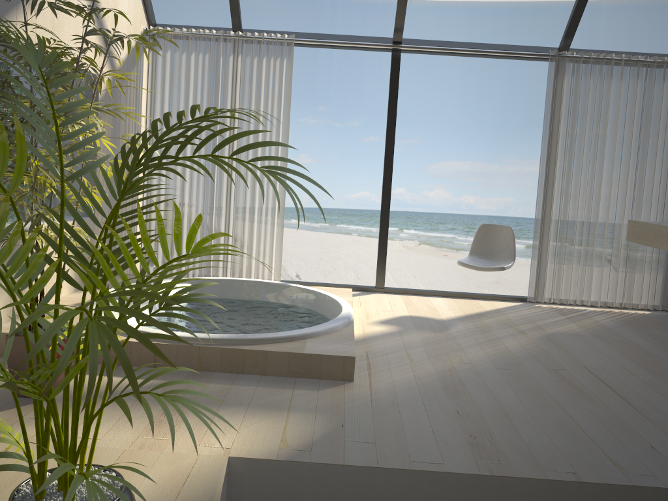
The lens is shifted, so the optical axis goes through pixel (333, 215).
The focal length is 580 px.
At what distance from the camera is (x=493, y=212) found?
14812 millimetres

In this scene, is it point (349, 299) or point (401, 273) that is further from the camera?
point (401, 273)

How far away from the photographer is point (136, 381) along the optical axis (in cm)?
100

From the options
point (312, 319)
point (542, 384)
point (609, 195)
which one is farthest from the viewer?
point (609, 195)

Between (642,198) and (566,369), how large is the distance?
7.26 ft

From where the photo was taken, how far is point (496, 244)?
4.61 meters

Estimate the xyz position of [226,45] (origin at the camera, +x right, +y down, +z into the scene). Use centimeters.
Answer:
(-89, -140, 475)

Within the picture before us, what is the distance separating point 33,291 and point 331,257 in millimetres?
14133

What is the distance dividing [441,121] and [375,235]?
3.41 metres

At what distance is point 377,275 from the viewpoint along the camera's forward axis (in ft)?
16.3

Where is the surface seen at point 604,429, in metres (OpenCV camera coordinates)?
(1.14, 0.90, 2.43)

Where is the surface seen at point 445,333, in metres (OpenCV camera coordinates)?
(0.73, 0.77, 3.78)

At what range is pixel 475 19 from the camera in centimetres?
1462

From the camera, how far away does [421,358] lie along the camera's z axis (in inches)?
127

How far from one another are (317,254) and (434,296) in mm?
10383

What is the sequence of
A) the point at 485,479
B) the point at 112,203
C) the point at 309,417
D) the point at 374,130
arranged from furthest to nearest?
1. the point at 374,130
2. the point at 112,203
3. the point at 309,417
4. the point at 485,479

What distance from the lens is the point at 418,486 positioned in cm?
199

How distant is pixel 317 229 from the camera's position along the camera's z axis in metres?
15.2

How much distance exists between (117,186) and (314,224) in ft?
45.7

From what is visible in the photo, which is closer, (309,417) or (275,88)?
(309,417)

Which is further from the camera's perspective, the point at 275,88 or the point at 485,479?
the point at 275,88

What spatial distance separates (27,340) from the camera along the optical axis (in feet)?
4.03

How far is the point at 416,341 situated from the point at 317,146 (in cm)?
1179
